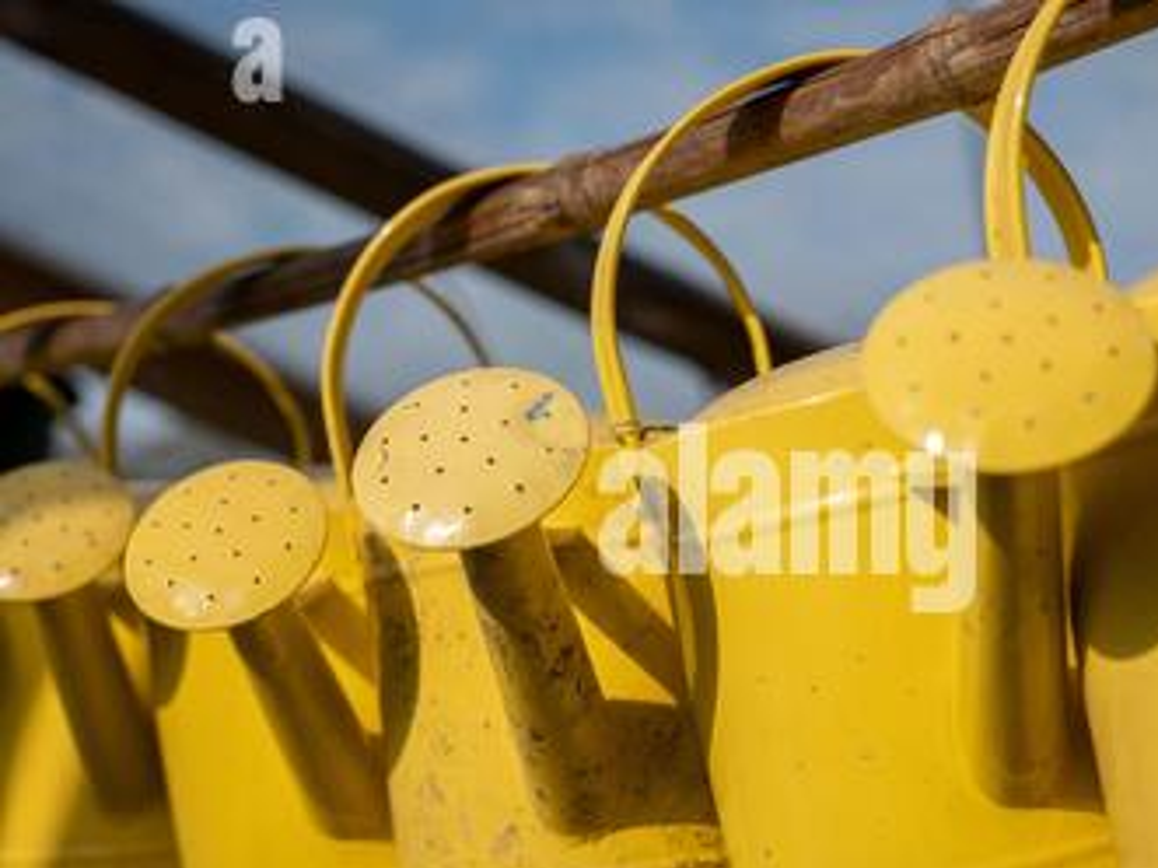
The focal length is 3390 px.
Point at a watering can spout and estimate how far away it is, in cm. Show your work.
Position in the image: (502, 554)
Edge pixels: (449, 376), (589, 831)
Span in the image = √((589 - 449)² + (831 - 376)²) = 476 px
Real span ≈ 18.4 cm
Depth = focal length × real span / span in the image = 3390 × 18.4 / 476 = 131.0 cm
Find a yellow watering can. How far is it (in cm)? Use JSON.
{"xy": [865, 680], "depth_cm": 128.4}
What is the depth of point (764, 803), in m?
1.32
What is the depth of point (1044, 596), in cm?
120.9
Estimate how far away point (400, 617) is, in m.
1.45
